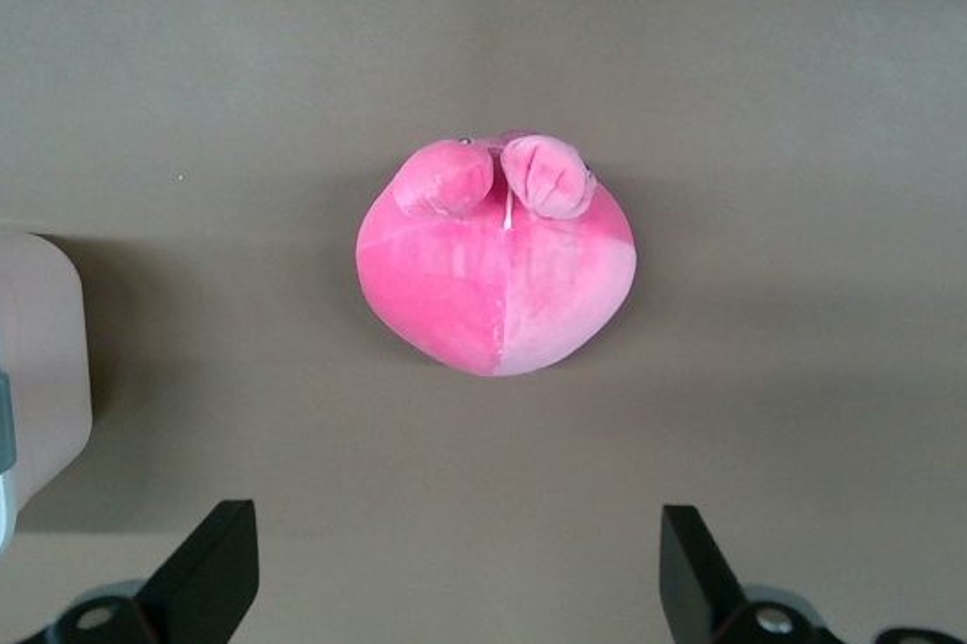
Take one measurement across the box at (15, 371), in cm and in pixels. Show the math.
Physical size: about 20.1 cm
Edge pixels: (15, 235), (15, 526)
Size in the image = 526 - 235 = 291 px
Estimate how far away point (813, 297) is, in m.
0.554
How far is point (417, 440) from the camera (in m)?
0.577
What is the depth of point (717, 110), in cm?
52.8
